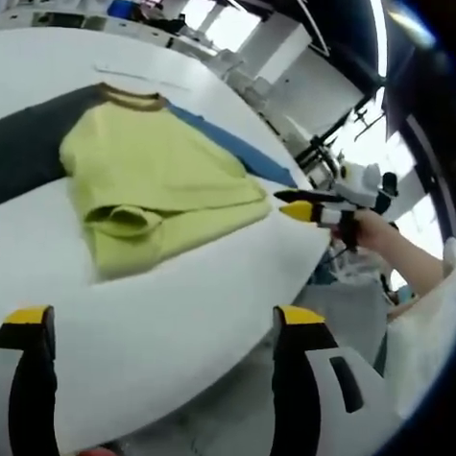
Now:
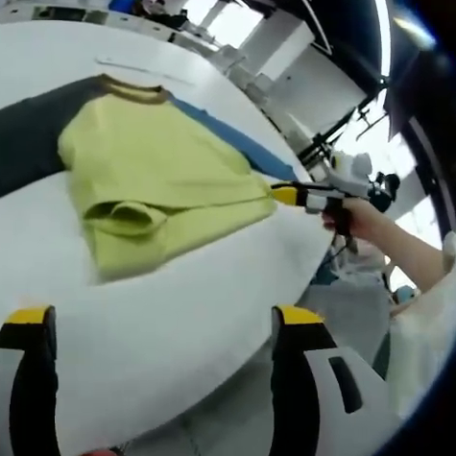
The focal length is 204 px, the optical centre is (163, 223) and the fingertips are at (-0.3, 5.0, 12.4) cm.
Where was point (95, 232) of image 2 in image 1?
[95, 234]
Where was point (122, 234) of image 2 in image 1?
[120, 236]
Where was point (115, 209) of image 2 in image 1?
[113, 213]
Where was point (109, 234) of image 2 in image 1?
[108, 236]
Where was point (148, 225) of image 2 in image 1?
[143, 227]
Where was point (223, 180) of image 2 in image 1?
[218, 183]
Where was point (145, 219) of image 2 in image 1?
[141, 221]
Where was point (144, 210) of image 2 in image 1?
[140, 213]
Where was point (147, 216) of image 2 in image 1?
[142, 219]
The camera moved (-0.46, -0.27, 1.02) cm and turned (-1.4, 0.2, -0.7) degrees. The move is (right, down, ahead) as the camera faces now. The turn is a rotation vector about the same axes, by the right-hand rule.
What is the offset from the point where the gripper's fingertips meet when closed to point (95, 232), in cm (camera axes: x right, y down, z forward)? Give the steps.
Same point in image 1: (95, 234)
Lens distortion: small
With the camera's turn undone = (95, 234) rotated by (1.4, -0.2, 0.7) degrees = (94, 228)
Parallax in y = 228 - 232 = -4 px, too small to triangulate
Depth ~ 15.2 cm
Right of the camera = (x - centre x) * depth / focal length = (95 - 163) * 15.2 / 204 = -5.1 cm
Down from the camera = (y - centre y) * depth / focal length = (232 - 223) * 15.2 / 204 = 0.7 cm
From the fingertips = (right, down, depth) - fingertips = (-5.1, 0.7, 15.2) - (-0.3, 5.0, 12.4) = (-4.8, -4.3, 2.8) cm
If I closed now, would that point be between the fingertips? no
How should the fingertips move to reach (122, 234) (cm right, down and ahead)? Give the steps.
Same point in image 1: (120, 236)
Lens distortion: small
With the camera's turn undone = (120, 236) rotated by (1.4, -0.2, 0.7) degrees = (119, 230)
Parallax in y = 230 - 234 = -4 px, too small to triangulate
Depth ~ 15.5 cm
Right of the camera = (x - centre x) * depth / focal length = (122 - 163) * 15.5 / 204 = -3.1 cm
Down from the camera = (y - centre y) * depth / focal length = (234 - 223) * 15.5 / 204 = 0.8 cm
From the fingertips = (right, down, depth) - fingertips = (-3.1, 0.8, 15.5) - (-0.3, 5.0, 12.4) = (-2.8, -4.2, 3.1) cm
If I closed now, would that point be between the fingertips? no
